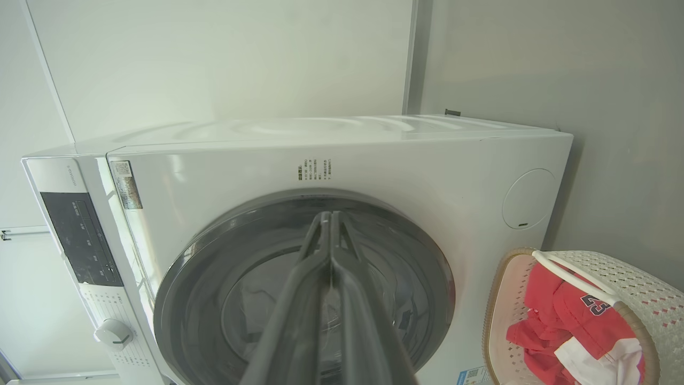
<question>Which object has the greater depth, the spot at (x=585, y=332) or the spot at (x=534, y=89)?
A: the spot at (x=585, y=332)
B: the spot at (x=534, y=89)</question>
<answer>B</answer>
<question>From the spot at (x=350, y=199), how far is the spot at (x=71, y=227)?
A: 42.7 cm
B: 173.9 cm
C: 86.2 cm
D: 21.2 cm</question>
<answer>A</answer>
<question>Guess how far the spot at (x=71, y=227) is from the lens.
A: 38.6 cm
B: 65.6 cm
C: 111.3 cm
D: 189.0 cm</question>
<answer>A</answer>
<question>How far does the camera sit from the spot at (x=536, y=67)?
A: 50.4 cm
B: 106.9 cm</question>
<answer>A</answer>
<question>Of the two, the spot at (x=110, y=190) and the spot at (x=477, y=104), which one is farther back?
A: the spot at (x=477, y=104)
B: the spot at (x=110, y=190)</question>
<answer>A</answer>
